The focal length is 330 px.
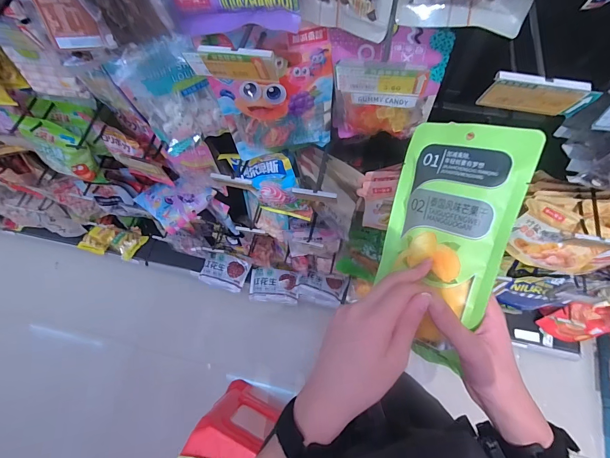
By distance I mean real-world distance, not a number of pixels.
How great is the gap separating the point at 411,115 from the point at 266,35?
0.237 metres

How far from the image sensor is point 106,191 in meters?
1.001

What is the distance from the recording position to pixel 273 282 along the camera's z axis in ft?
4.535

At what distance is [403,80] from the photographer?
32.6cm

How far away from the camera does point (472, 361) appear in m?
0.297

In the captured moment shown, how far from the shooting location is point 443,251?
1.115ft

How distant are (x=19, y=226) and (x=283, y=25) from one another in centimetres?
175.0

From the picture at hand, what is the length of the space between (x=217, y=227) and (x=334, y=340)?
3.362 feet

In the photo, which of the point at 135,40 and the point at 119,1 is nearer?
the point at 119,1

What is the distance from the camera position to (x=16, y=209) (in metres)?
1.373

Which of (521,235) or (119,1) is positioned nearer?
(119,1)

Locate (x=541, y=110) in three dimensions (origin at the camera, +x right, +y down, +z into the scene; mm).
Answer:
(231, -116, 325)

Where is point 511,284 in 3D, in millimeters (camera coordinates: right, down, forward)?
(576, 156, 930)

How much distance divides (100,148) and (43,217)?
80.6 cm

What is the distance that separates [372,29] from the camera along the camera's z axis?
35.9 centimetres

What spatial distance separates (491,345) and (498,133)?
0.200m

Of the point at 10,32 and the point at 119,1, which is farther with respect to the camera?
the point at 10,32

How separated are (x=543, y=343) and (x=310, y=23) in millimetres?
1495

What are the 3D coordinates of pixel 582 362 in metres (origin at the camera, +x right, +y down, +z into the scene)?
(1.109, 0.533, 1.331)

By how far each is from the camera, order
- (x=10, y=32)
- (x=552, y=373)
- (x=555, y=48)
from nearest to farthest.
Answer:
(x=10, y=32), (x=555, y=48), (x=552, y=373)

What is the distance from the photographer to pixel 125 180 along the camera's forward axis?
1.036m

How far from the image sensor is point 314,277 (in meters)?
1.363

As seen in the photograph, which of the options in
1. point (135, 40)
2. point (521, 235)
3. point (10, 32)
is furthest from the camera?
point (521, 235)
